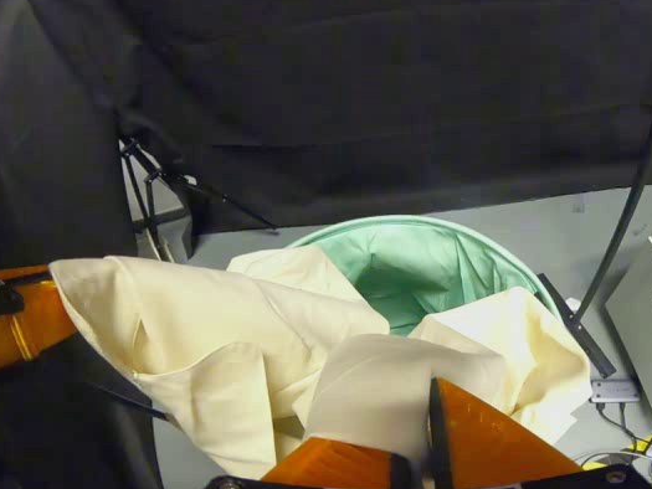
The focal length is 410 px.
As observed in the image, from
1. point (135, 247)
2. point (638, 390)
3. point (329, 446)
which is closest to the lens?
point (329, 446)

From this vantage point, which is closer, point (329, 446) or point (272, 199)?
point (329, 446)

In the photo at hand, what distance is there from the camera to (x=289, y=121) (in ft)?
2.946

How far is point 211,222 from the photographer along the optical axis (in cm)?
117.0

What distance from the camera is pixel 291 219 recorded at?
1.148 meters

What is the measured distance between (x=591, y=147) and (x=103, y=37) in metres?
1.272

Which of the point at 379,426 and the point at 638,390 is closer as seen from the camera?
the point at 379,426

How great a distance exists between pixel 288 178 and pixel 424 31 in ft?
1.780

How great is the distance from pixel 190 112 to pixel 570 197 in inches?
41.25

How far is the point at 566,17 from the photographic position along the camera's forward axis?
602 millimetres

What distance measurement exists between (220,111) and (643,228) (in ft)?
3.785

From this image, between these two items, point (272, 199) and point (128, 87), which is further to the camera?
point (272, 199)

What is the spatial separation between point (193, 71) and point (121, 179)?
13.81 inches

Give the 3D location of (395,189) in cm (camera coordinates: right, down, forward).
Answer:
(18.4, -16.7, 103.6)

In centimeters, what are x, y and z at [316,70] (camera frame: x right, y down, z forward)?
(-3.5, -42.4, 78.6)

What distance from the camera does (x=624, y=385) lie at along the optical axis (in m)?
0.672

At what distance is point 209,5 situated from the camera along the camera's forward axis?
2.160ft

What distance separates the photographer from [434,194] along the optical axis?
1037 mm

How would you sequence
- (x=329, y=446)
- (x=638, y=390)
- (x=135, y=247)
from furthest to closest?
1. (x=135, y=247)
2. (x=638, y=390)
3. (x=329, y=446)

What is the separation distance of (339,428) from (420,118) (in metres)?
0.870

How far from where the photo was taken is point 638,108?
75.0cm

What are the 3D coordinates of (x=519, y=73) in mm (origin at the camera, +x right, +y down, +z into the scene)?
(424, -434, 734)

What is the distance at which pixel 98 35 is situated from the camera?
2.142ft
